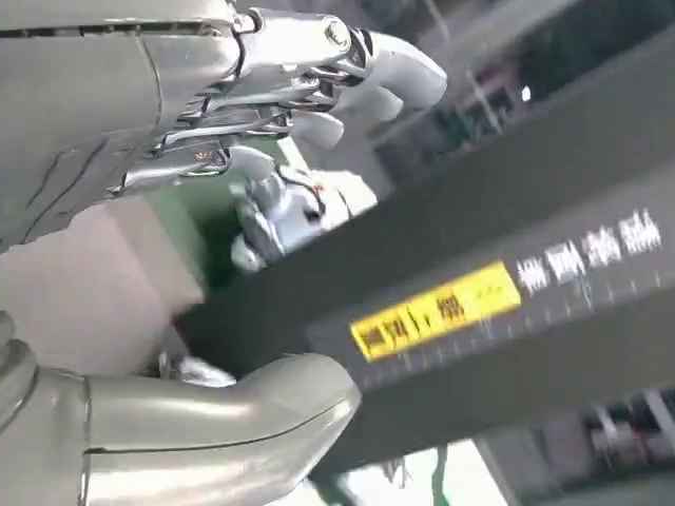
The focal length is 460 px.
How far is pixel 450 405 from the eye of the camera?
0.282 metres

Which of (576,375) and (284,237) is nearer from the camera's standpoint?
(576,375)

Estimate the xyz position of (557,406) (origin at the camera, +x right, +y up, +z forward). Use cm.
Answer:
(12.2, -8.6, 26.2)

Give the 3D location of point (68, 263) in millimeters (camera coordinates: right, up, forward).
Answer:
(-173, -6, 280)

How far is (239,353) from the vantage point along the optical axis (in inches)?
12.76

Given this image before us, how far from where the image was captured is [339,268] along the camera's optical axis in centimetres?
28.4

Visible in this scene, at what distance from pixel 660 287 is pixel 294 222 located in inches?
13.24

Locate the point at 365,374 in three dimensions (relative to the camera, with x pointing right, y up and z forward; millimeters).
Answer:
(17, -78, 295)

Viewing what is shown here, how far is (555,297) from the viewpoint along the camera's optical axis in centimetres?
24.9

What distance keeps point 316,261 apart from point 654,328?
180 mm

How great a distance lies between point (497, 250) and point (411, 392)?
103 millimetres

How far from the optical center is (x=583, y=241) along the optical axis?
238 millimetres

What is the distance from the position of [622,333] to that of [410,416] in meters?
0.127

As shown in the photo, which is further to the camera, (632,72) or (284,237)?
(284,237)

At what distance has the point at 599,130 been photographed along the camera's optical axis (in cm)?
22.4

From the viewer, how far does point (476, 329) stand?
0.872 feet

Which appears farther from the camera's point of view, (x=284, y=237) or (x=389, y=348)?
(x=284, y=237)

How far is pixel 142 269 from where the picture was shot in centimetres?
33.7

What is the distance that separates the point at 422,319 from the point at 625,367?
0.344 ft

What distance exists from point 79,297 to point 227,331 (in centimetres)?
10.0

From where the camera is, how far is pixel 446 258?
261 mm
